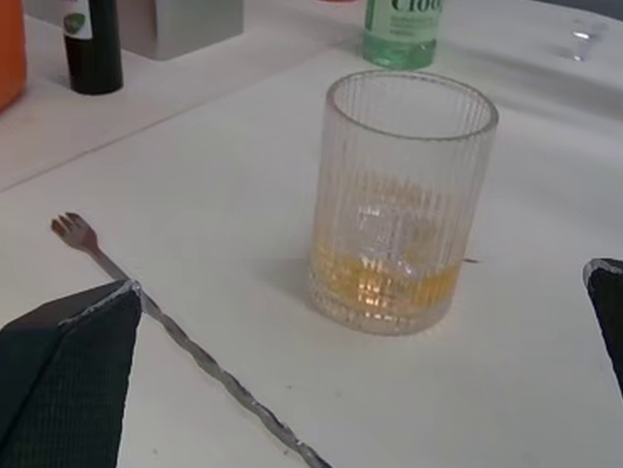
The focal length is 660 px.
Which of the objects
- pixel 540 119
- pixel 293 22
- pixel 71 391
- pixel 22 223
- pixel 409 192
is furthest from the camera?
pixel 293 22

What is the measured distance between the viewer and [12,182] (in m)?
0.37

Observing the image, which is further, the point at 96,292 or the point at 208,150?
the point at 208,150

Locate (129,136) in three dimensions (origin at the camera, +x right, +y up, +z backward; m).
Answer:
(-0.119, 0.063, -0.426)

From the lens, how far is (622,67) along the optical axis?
594 millimetres

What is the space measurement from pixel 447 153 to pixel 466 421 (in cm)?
10.2

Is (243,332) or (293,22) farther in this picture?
(293,22)

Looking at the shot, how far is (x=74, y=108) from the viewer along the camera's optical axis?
0.45m

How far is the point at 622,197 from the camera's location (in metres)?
0.40

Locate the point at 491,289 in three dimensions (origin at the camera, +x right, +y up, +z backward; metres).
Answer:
(0.087, -0.027, -0.324)

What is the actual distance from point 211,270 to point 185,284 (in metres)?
0.02

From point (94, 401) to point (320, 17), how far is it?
61.9 centimetres

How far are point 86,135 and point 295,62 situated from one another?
0.20 metres

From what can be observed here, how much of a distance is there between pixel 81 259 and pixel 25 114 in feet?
0.57

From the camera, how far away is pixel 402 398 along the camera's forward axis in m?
0.26

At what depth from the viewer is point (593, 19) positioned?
27.97 inches

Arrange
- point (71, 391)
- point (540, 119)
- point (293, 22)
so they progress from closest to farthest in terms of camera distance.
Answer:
point (71, 391) → point (540, 119) → point (293, 22)

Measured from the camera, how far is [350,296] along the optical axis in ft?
0.93

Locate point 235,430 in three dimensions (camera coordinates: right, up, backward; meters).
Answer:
(-0.029, -0.072, -0.243)

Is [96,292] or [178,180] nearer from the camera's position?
[96,292]

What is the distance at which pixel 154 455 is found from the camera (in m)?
0.23

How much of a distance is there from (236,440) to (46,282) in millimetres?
126

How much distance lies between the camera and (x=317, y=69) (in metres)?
0.54
